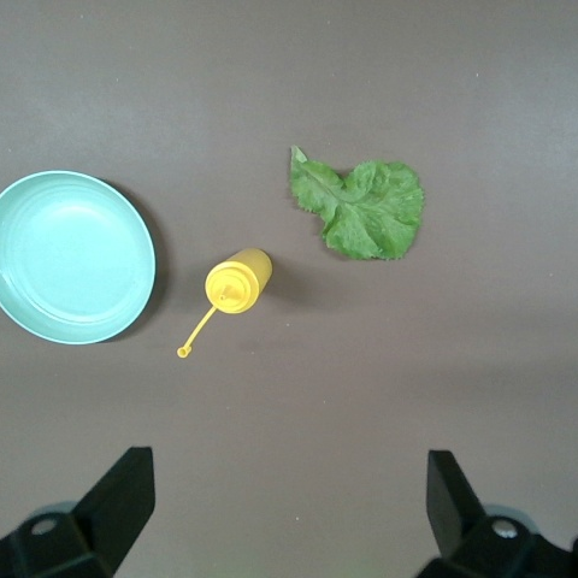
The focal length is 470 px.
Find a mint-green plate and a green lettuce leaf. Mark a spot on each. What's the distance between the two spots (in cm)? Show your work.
Mint-green plate: pixel (66, 249), depth ≈ 54.3 cm
Green lettuce leaf: pixel (369, 210), depth ≈ 53.0 cm
Gap in the image plane ≈ 35.6 cm
Depth gap = 54.3 - 53.0 = 1.3 cm
Distance = √(gap in the image plane² + depth gap²) = √(35.6² + 1.3²) = 35.6 cm
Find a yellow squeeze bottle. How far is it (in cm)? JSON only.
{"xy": [235, 283], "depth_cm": 40.1}
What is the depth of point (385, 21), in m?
0.498
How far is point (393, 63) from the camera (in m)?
0.507
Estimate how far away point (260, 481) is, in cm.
61.0
